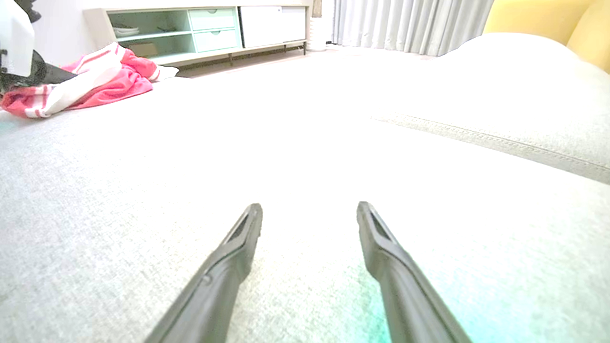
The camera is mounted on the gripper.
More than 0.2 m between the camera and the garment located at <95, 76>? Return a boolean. True
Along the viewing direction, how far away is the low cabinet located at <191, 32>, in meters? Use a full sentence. The low cabinet located at <191, 32> has a depth from the camera of 1.9 m.
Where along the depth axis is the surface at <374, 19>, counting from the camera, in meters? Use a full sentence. Along the camera's viewing axis, the surface at <374, 19> is 3.3 m out.
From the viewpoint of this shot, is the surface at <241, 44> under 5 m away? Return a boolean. True
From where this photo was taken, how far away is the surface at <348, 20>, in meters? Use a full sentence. The surface at <348, 20> appears at a camera distance of 3.5 m.
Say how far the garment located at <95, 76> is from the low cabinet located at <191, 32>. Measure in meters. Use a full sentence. As the crow flies, the garment located at <95, 76> to the low cabinet located at <191, 32> is 1.9 m.
